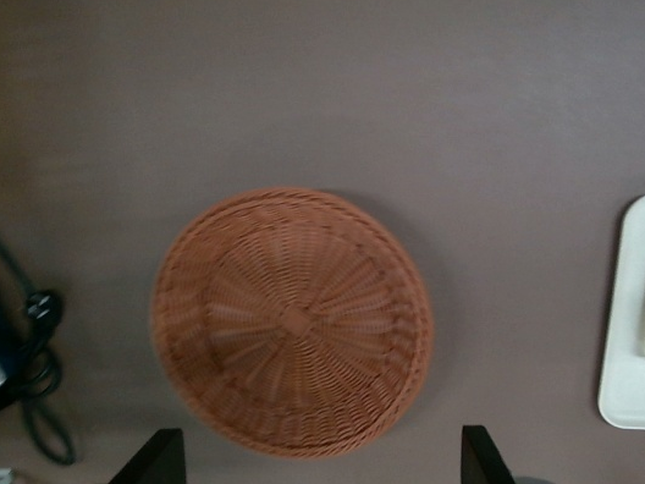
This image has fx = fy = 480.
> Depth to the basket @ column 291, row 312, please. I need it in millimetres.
522 mm
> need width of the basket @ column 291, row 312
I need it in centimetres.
28.9 cm
